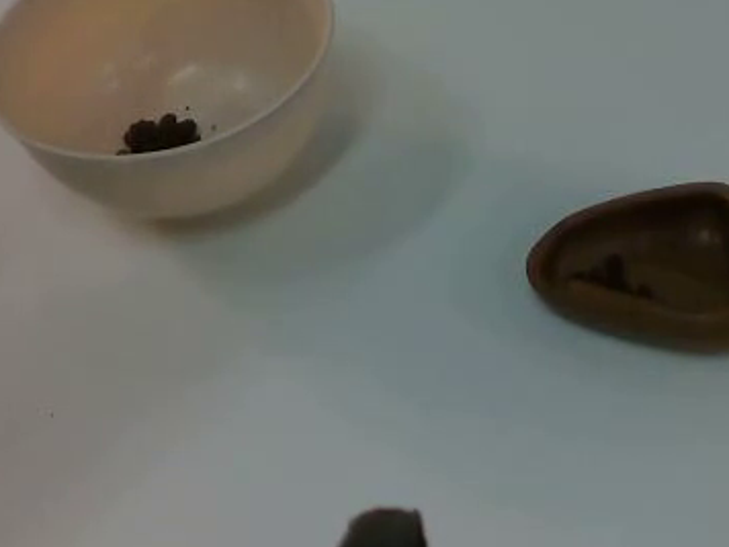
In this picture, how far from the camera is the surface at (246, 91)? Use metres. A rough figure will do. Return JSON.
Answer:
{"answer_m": 0.59}
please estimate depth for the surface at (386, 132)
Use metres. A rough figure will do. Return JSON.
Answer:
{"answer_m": 0.57}
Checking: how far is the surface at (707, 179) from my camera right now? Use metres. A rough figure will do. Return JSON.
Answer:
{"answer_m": 0.52}
